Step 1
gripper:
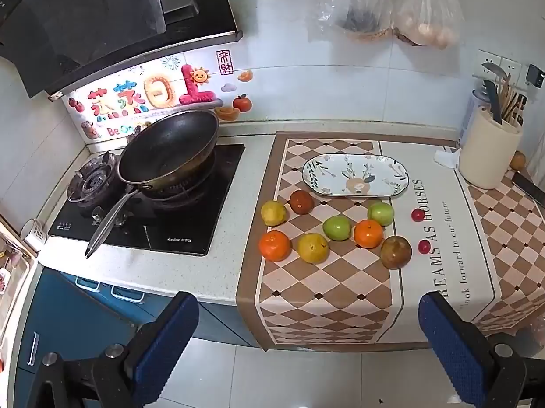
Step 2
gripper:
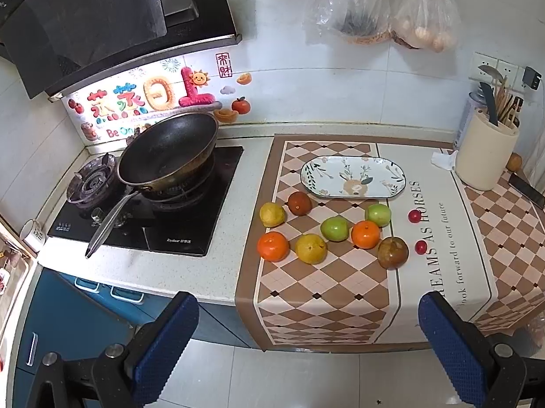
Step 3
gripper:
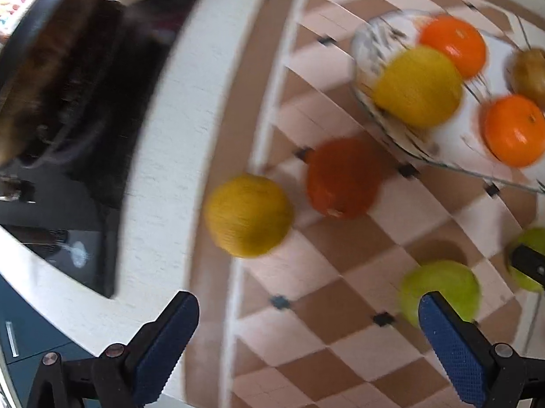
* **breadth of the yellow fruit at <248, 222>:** 5.8 cm
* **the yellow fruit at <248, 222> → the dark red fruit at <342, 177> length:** 6.3 cm
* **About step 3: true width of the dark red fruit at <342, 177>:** 5.3 cm
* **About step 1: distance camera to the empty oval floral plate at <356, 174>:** 70.9 cm
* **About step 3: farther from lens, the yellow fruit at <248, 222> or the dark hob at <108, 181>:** the dark hob
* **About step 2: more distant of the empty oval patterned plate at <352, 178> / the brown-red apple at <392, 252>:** the empty oval patterned plate
